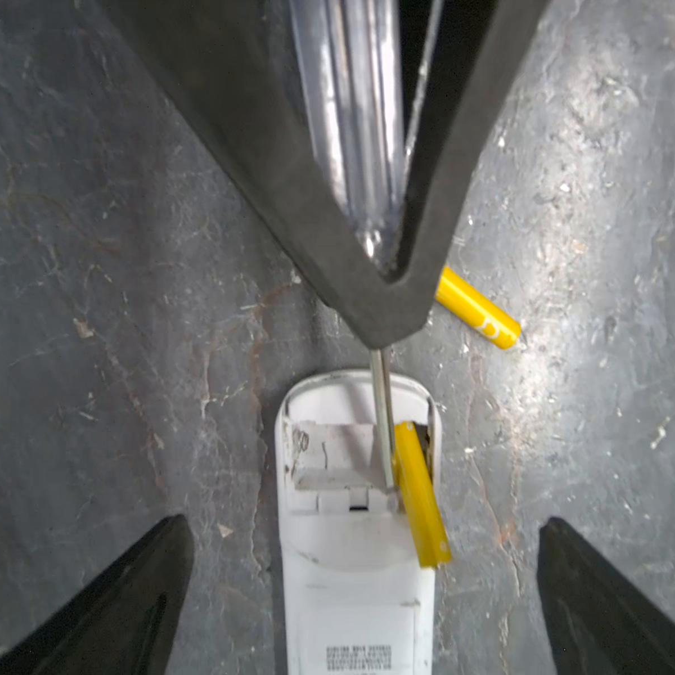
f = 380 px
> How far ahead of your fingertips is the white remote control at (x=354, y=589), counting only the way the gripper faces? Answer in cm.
1.9 cm ahead.
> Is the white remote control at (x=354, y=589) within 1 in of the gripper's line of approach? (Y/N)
N
